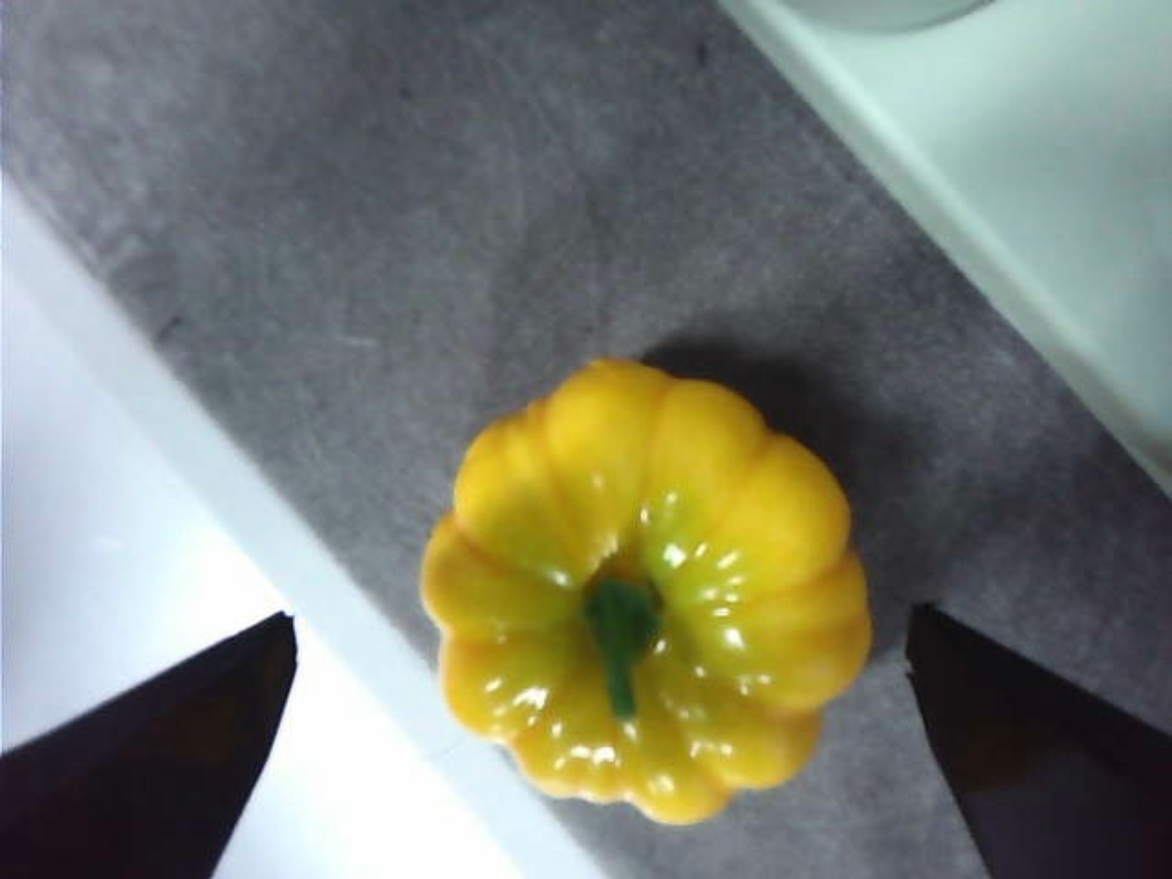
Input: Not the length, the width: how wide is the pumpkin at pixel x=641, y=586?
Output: 7.1 cm
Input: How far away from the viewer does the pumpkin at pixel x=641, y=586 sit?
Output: 13.4 cm
